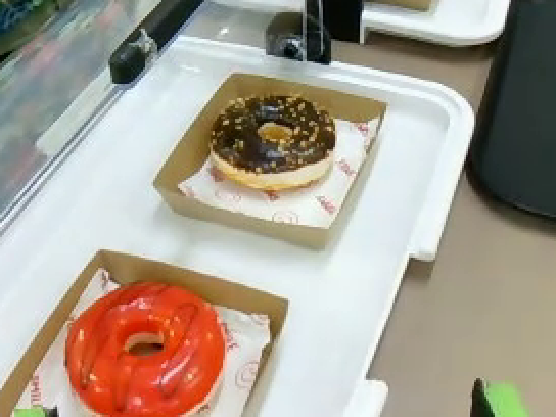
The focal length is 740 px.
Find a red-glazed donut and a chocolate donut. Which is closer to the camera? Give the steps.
Red-glazed donut: pixel (144, 348), depth: about 42.9 cm
Chocolate donut: pixel (272, 140), depth: about 55.3 cm
Comparison: 42.9 < 55.3
Answer: red-glazed donut
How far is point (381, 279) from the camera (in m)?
0.477
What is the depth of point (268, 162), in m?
0.535
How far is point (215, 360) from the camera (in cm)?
41.4
